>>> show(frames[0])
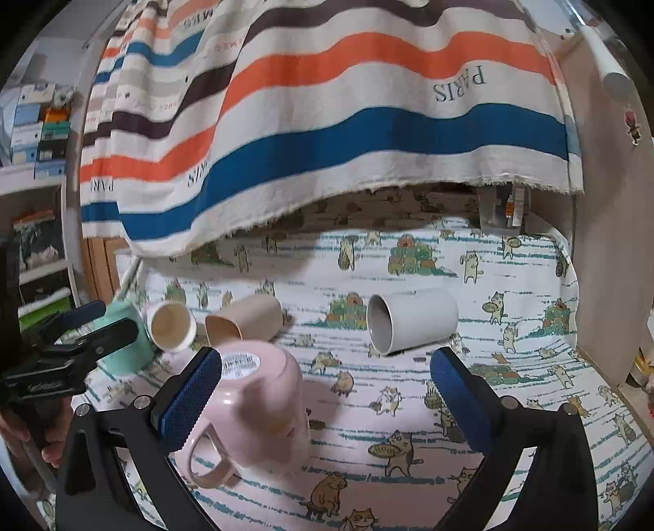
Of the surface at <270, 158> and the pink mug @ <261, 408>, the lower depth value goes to the pink mug @ <261, 408>.
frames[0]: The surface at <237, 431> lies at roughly 0.122 m from the camera.
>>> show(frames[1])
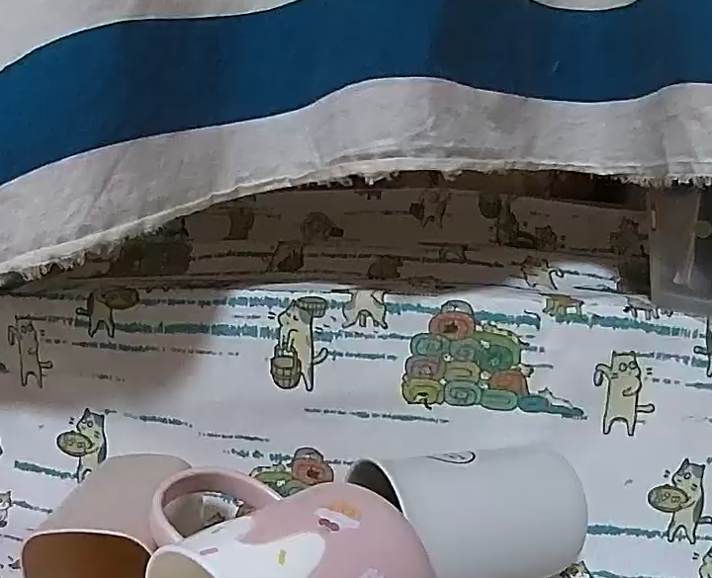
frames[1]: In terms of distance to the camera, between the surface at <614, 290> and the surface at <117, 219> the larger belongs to the surface at <614, 290>.
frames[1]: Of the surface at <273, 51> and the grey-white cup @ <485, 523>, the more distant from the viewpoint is the surface at <273, 51>.
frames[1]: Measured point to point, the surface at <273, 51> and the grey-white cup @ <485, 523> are 0.269 m apart.
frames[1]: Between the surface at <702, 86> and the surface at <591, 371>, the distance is 0.179 m.
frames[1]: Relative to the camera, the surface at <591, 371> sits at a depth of 0.340 m.
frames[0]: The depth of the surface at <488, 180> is 0.276 m.
